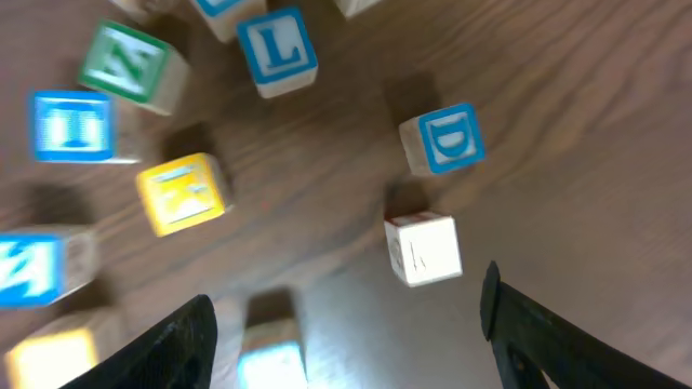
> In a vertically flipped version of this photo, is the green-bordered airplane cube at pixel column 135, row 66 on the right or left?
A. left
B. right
A
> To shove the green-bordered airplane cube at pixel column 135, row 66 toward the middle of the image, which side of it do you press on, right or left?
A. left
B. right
A
